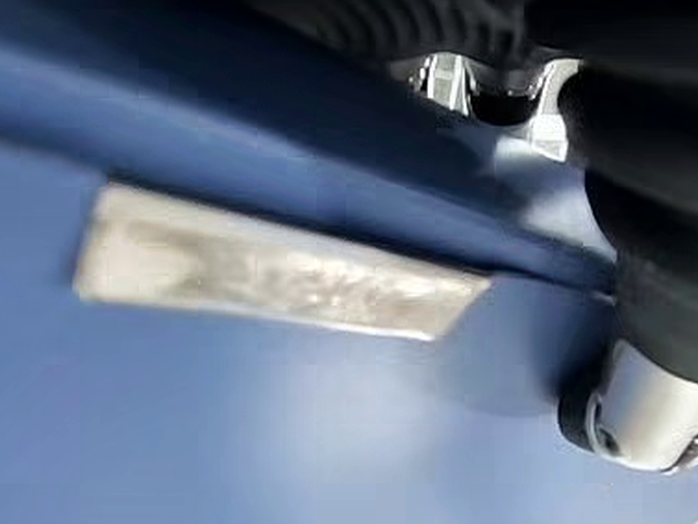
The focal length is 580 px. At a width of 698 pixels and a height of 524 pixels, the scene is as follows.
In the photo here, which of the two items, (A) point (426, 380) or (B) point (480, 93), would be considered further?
(B) point (480, 93)

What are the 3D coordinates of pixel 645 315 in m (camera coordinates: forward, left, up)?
(0.074, -0.040, -0.007)

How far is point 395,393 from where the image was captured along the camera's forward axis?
95mm

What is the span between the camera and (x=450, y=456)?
11.1 cm

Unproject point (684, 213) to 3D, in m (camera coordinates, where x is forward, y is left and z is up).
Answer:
(0.059, -0.036, 0.006)

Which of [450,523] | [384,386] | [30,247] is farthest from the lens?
[450,523]

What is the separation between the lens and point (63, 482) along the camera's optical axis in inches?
3.51

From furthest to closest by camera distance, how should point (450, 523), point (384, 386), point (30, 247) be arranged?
point (450, 523) → point (384, 386) → point (30, 247)

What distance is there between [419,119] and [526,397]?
0.054 meters

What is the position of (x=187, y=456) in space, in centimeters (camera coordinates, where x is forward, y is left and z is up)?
(9.3, 2.5, -3.1)

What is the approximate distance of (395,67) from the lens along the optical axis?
0.330 feet

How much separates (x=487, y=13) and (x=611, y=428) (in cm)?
6.6

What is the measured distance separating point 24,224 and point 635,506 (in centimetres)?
16.0

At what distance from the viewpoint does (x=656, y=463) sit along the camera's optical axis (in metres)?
0.088

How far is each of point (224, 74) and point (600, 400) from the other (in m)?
0.074

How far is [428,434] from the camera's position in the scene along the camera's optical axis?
0.104 metres

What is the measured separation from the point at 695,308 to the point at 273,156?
0.170 ft

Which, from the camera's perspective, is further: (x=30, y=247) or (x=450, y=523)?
(x=450, y=523)

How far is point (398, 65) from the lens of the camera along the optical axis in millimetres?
98

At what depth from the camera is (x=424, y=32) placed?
0.266ft

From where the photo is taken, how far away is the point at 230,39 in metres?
0.080

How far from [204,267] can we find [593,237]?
0.200 feet
